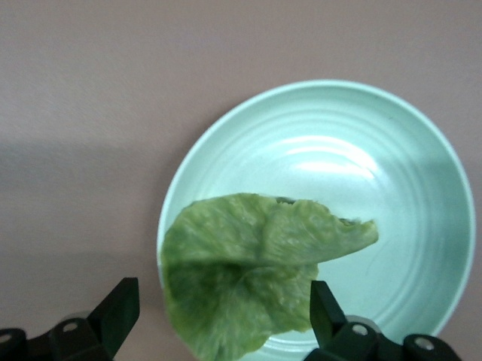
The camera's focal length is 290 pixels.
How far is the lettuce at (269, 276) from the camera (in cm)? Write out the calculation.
True size: about 9.4 cm
Endpoints: (269, 196), (269, 337)
Size in the image = 337 - 196 = 141 px
Depth = focal length * true size / size in the image = 290 * 9.4 / 141 = 19.3 cm
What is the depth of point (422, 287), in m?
0.212
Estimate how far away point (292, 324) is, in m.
0.193
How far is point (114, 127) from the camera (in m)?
0.189
